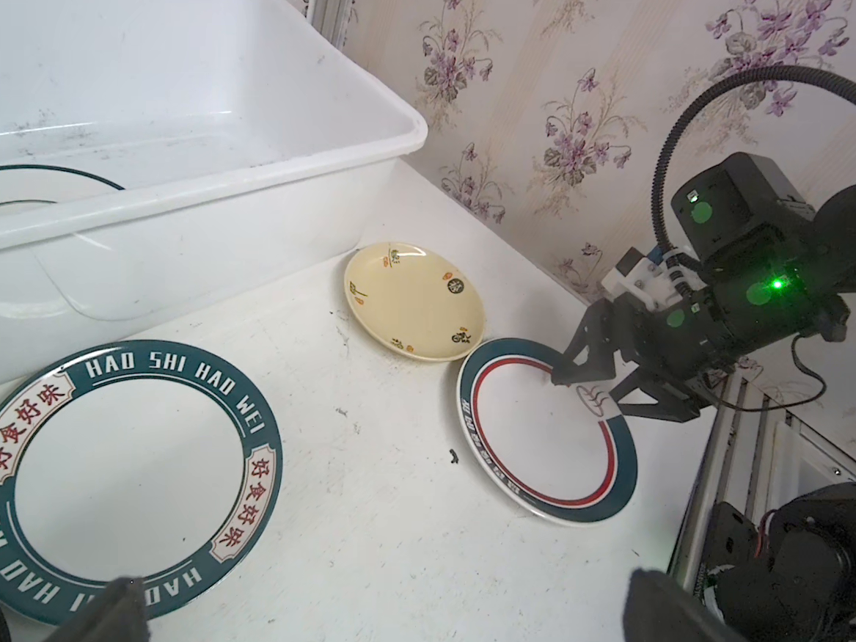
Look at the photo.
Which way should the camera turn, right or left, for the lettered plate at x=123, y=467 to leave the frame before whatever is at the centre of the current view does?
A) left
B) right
B)
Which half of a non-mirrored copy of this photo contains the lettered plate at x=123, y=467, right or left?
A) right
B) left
B)
